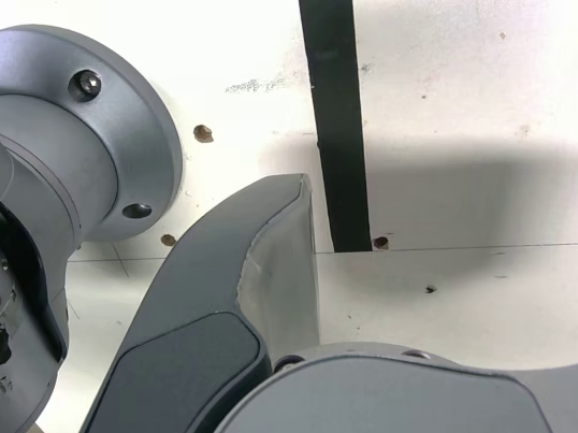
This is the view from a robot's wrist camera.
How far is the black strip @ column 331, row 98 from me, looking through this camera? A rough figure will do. 0.18 m
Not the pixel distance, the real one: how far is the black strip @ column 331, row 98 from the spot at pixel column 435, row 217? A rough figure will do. 0.08 m
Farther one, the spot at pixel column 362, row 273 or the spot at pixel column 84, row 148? the spot at pixel column 362, row 273
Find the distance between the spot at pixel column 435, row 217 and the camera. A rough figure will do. 0.20 m
